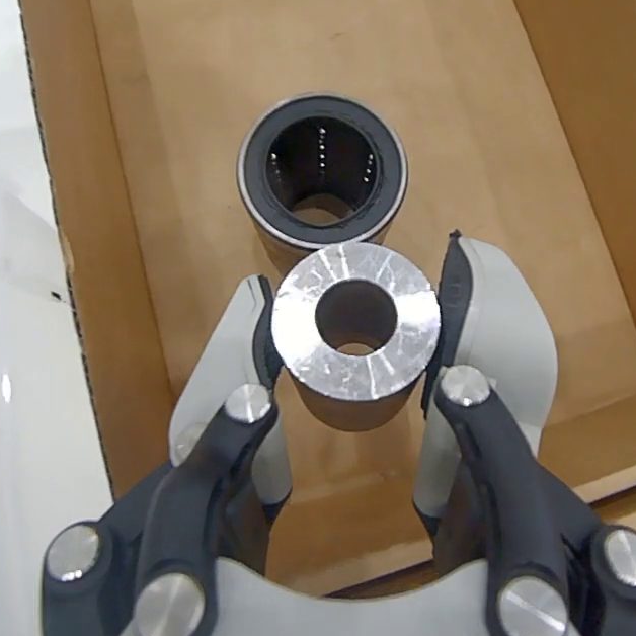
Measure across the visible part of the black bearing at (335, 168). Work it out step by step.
Actual size ≈ 5.0 cm
Edge pixels: (243, 200), (402, 146)
Apparent size = √((402 − 243)² + (200 − 146)²) = 168 px
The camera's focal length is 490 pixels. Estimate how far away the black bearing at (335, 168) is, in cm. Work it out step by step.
Depth = focal length × actual size ÷ apparent size = 490 × 5.0 ÷ 168 = 14.6 cm
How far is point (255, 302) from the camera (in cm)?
11.2
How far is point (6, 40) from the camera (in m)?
0.221
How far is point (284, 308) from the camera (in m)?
0.109
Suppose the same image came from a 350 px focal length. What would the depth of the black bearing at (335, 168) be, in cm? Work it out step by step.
Depth = focal length × actual size ÷ apparent size = 350 × 5.0 ÷ 168 = 10.4 cm
